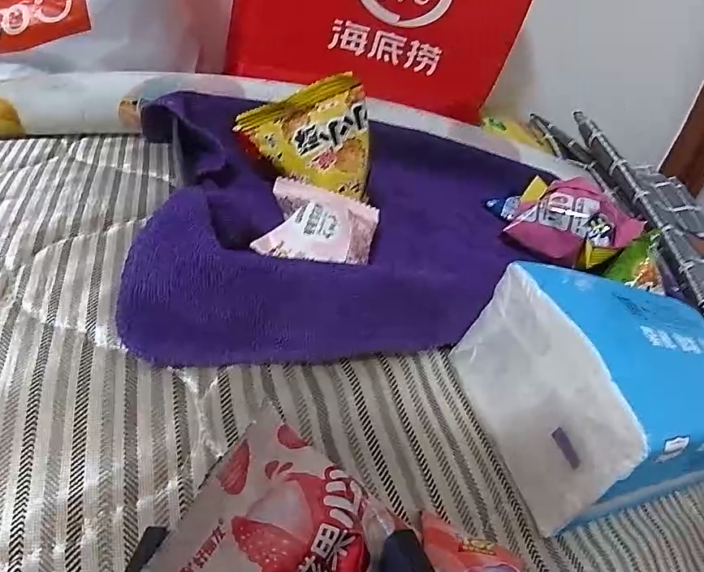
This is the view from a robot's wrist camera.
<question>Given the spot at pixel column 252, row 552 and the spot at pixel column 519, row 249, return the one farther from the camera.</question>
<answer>spot at pixel column 519, row 249</answer>
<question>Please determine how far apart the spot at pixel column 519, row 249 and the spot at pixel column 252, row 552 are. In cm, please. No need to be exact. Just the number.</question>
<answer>29</answer>
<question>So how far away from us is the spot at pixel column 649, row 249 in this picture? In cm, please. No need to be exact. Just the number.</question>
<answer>28</answer>
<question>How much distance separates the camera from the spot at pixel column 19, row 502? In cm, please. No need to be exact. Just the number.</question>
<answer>10</answer>
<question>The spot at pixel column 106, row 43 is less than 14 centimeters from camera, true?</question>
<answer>no</answer>
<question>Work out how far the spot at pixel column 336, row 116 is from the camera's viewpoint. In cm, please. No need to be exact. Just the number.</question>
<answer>24</answer>
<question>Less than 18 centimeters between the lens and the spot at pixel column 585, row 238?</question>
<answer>no</answer>
